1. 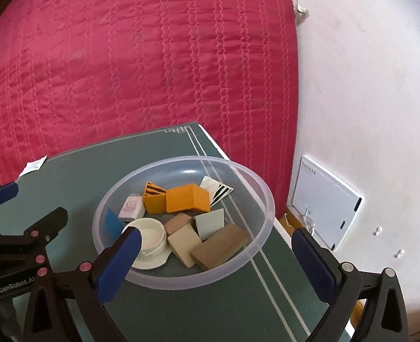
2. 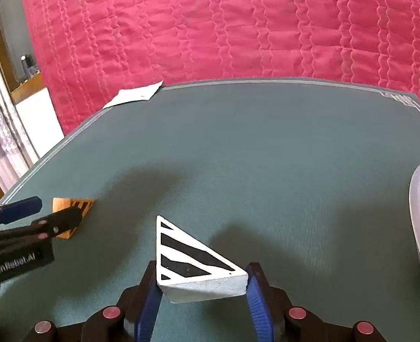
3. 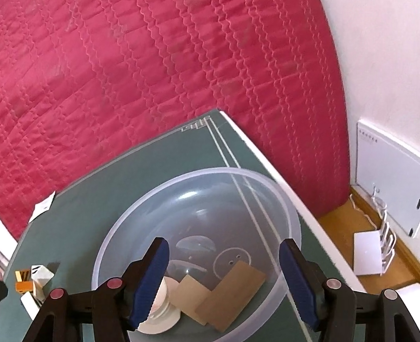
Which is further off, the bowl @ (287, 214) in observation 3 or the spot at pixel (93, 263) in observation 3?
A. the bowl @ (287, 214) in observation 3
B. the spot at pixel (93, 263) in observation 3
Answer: B.
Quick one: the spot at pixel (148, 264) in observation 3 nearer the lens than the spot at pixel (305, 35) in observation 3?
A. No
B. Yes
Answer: B.
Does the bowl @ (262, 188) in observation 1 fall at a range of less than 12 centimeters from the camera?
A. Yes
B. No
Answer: B.
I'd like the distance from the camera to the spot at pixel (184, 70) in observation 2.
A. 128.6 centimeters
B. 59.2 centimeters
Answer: B.
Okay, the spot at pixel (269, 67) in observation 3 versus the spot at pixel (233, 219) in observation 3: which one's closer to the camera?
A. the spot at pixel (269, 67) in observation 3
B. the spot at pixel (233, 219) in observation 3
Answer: B.
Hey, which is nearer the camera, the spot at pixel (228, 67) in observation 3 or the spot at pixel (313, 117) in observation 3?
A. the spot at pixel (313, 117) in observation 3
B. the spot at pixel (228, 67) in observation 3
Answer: B.
